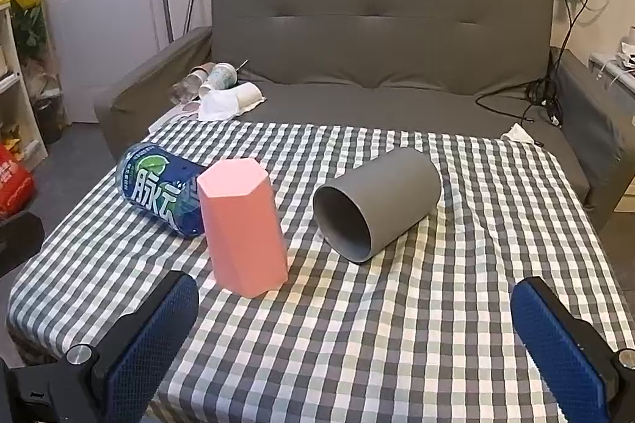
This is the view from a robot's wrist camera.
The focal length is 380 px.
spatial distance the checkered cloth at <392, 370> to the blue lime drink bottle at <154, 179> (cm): 26
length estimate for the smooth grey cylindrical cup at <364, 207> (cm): 12
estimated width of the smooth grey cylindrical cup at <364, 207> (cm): 7
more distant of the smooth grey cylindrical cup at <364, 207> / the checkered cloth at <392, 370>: smooth grey cylindrical cup
